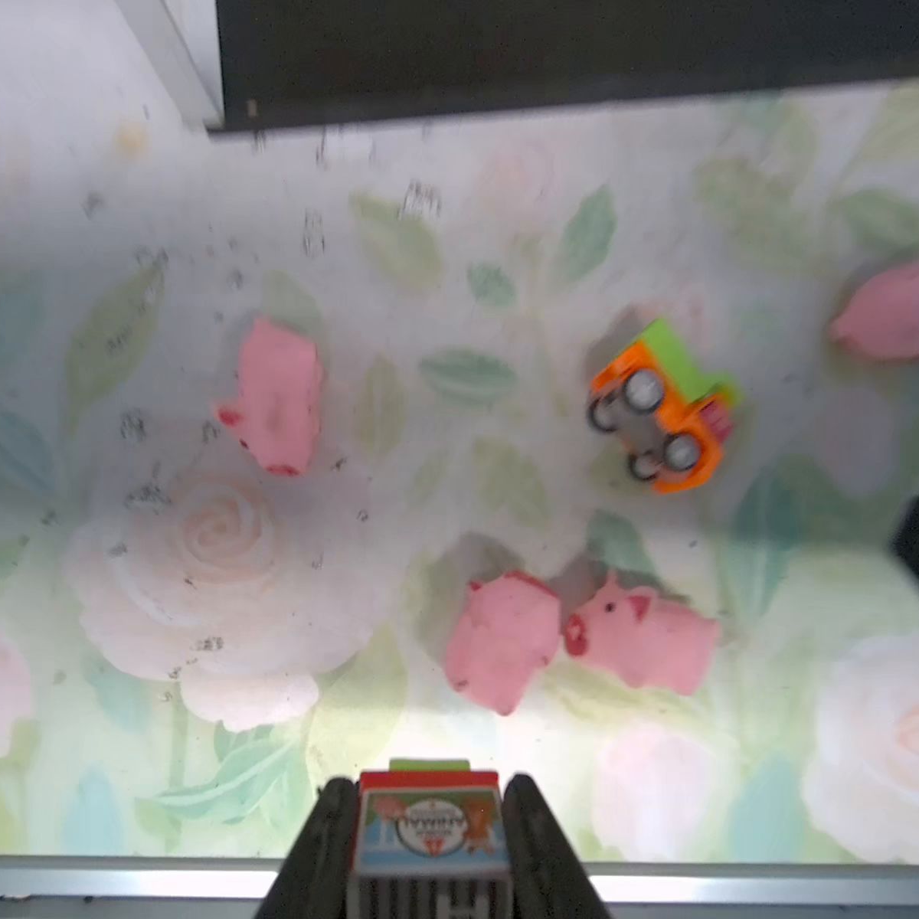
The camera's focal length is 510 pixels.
After spinning the image a half circle, would the pink pig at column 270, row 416 lie right or left of centre?
a) right b) left
a
With x growing to the right, is centre_x minus the pink pig's x greater than zero?
a) no b) yes
b
